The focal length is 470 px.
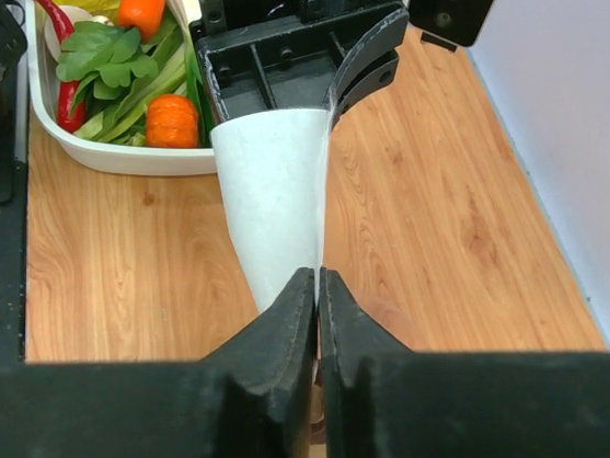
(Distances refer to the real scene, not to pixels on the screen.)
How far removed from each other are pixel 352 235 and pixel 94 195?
29.8 centimetres

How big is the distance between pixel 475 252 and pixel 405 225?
0.11 metres

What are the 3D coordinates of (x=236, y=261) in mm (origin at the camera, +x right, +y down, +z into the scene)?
(-75, 35, 521)

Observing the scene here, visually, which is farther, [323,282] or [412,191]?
[412,191]

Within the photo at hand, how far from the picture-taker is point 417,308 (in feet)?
1.88

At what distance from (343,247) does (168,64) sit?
296 mm

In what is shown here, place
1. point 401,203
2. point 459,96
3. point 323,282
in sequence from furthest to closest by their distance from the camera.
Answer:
point 459,96
point 401,203
point 323,282

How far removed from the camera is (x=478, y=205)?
0.69 m

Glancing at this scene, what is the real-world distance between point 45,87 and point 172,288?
0.770 ft

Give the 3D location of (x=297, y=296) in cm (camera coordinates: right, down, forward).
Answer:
(-0.2, 1.6, 11.6)

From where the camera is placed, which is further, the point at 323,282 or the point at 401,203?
the point at 401,203

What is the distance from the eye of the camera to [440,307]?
58.5cm

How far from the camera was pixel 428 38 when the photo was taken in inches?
10.47

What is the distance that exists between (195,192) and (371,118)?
301 millimetres

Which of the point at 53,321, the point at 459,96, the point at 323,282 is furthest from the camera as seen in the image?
the point at 459,96

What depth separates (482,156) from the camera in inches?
29.46

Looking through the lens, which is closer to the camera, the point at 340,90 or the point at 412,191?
the point at 340,90

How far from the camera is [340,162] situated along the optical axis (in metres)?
0.64

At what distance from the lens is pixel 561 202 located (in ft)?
2.39

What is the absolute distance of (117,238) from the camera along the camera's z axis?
489 mm

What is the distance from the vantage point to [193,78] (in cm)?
52.7

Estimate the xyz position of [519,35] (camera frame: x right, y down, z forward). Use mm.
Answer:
(370, -333, 790)

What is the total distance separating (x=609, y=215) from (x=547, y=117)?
0.621 ft
